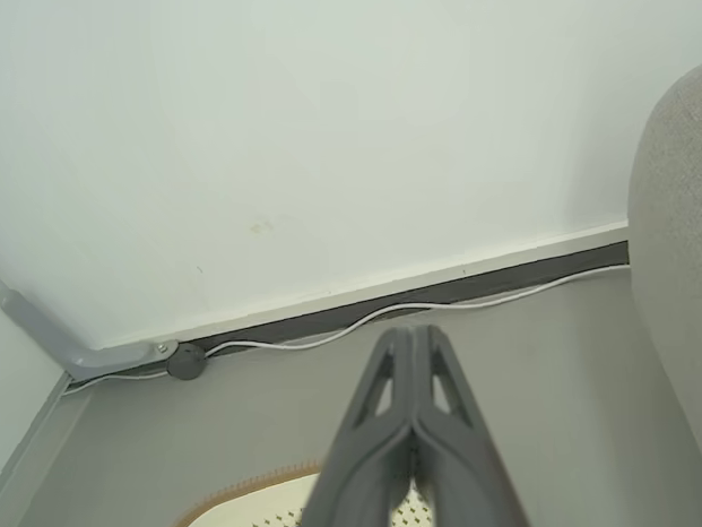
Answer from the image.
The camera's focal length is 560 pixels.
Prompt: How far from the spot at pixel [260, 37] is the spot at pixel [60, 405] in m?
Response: 0.604m

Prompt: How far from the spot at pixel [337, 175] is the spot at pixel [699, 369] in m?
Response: 0.434m

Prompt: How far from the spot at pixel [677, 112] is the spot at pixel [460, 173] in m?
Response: 0.277m

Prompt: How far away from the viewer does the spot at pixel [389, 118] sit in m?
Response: 0.616m

